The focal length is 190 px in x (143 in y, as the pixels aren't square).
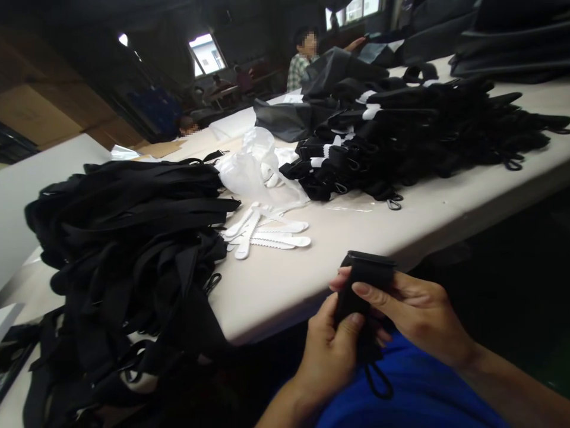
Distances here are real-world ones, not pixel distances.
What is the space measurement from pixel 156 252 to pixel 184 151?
1.101 metres

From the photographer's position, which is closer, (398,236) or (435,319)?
(435,319)

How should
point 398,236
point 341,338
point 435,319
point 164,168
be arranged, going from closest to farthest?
1. point 435,319
2. point 341,338
3. point 398,236
4. point 164,168

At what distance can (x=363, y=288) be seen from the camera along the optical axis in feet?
0.655

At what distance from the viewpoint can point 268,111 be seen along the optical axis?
850mm

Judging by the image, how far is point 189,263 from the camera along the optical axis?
33.5 cm

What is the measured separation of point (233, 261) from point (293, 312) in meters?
0.173

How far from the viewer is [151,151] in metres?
1.332

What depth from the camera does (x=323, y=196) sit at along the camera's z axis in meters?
0.471

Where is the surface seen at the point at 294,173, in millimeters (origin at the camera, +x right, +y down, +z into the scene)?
(22, -138, 482)

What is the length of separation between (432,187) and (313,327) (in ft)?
1.470

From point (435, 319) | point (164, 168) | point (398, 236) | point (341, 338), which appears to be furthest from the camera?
point (164, 168)

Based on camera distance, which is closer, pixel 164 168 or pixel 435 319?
pixel 435 319

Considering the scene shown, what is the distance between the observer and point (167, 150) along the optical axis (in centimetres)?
126.1

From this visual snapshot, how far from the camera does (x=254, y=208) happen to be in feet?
1.638

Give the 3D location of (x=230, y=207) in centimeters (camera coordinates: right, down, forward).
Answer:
(-15.6, -2.6, 51.6)

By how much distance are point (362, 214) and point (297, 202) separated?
0.155 meters

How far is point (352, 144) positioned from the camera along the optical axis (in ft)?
1.385

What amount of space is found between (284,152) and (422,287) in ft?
2.051

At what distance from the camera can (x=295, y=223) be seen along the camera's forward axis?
0.438 metres

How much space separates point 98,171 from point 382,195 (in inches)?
25.58

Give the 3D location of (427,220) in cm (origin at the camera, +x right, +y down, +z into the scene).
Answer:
(27.3, 1.7, 38.2)
